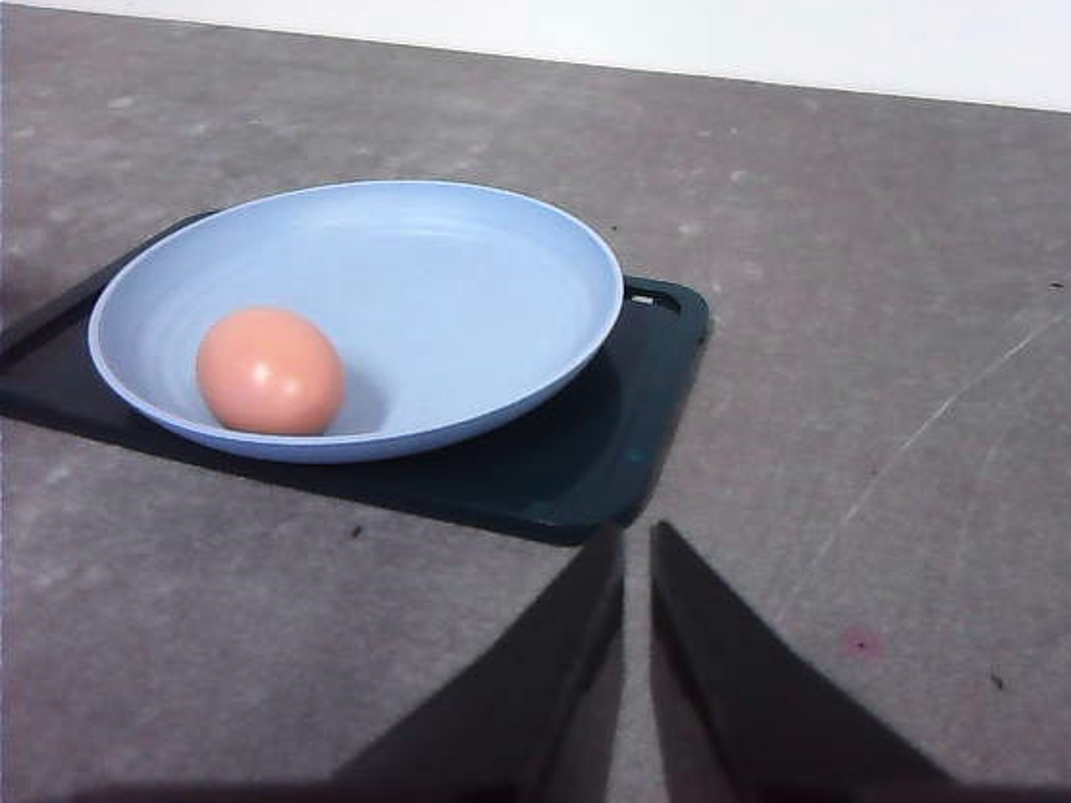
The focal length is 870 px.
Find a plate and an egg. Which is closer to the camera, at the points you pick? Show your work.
Plate: at (465, 297), depth ≈ 38.2 cm
Egg: at (272, 378), depth ≈ 27.7 cm
Depths: 27.7 < 38.2
Answer: egg
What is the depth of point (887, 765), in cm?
6.8
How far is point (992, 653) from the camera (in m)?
0.250
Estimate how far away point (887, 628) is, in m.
0.256
